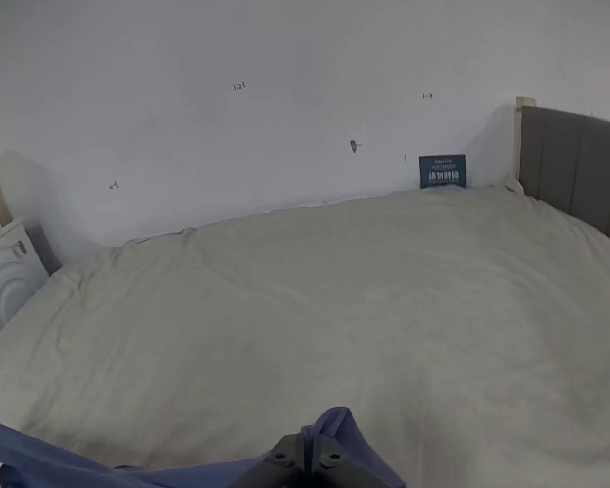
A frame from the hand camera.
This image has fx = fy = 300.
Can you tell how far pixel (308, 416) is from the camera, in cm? 31.6
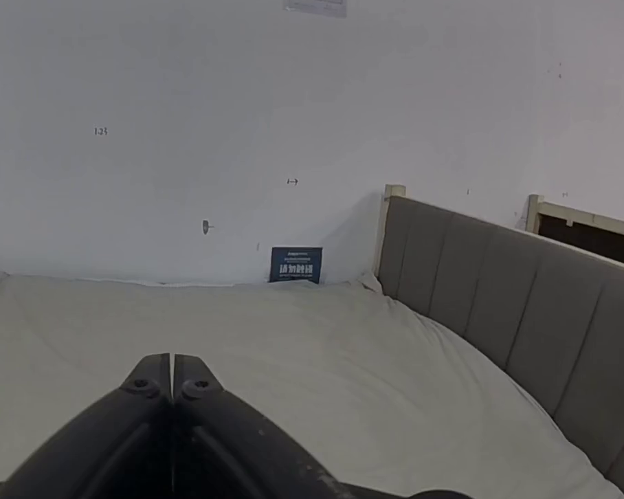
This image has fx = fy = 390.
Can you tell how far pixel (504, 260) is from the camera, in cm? 80.8
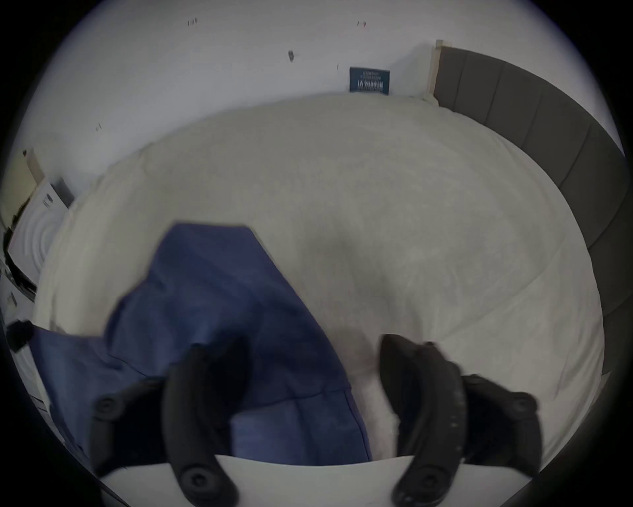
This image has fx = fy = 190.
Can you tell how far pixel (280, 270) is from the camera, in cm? 13.8
